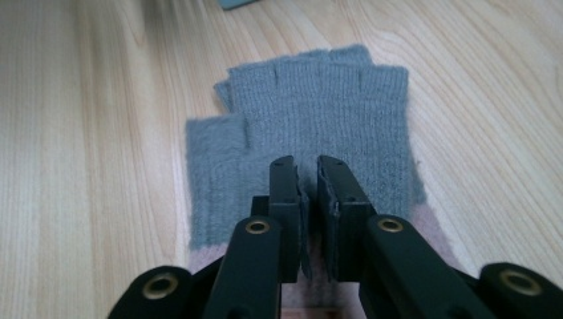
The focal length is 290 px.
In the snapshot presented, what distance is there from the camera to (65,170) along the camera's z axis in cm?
16.0

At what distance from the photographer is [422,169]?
5.83 inches

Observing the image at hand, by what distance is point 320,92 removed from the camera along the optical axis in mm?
136

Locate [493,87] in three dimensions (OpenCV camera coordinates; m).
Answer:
(0.121, -0.042, 0.163)

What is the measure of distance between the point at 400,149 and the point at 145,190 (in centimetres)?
12.8

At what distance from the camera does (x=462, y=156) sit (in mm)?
150

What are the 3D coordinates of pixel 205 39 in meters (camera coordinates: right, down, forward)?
(-0.049, -0.079, 0.189)

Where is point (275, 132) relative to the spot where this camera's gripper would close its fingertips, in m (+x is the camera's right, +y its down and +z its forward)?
(-0.011, -0.020, 0.010)

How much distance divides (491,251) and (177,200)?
154 millimetres

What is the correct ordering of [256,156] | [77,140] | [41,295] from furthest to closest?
[77,140] → [41,295] → [256,156]

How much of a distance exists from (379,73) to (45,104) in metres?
0.201

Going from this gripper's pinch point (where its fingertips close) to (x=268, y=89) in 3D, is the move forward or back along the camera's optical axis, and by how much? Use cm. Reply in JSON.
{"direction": "forward", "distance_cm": 2.5}

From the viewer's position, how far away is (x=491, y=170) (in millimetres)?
146

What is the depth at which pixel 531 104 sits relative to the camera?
0.517 ft

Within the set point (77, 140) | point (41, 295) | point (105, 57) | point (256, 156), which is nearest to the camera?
point (256, 156)

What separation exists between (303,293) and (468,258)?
0.279 feet

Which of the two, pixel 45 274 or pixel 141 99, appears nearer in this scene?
pixel 45 274

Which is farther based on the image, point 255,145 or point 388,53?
point 388,53

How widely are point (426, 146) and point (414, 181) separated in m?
0.022

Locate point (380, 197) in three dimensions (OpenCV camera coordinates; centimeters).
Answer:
(3.9, 1.4, 11.2)

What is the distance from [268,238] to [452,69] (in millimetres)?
163

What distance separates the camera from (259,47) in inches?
7.21

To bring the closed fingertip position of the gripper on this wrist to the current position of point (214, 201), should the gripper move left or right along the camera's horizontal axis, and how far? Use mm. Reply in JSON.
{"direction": "left", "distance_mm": 34}

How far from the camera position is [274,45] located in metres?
0.183

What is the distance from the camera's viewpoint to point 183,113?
0.169 m

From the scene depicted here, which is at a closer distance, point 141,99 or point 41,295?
point 41,295

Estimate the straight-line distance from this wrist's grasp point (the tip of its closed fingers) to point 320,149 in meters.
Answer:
0.015
